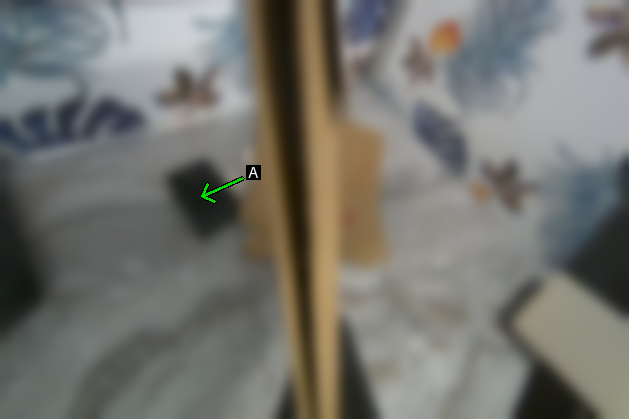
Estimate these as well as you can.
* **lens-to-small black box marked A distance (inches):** 18
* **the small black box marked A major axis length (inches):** 4
